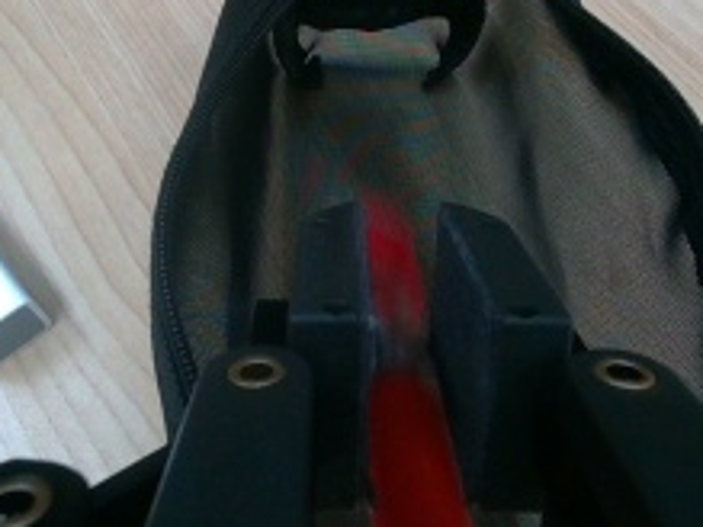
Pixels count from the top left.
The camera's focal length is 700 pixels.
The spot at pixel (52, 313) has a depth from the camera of 7 inches.
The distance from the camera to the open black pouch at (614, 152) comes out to 5 inches.
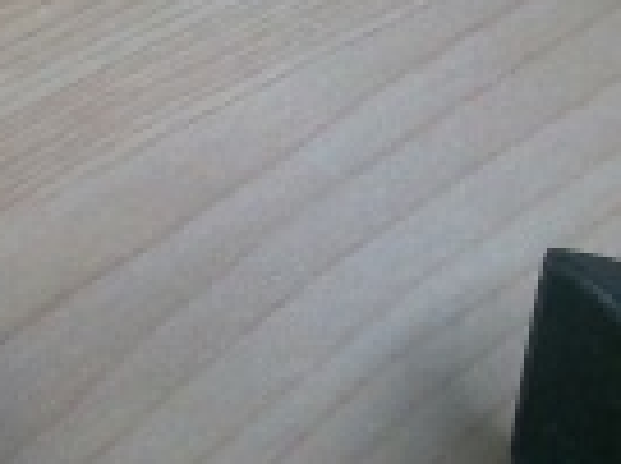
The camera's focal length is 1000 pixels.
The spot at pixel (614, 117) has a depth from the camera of 5 inches.
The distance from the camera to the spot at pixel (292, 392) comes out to 4 inches.
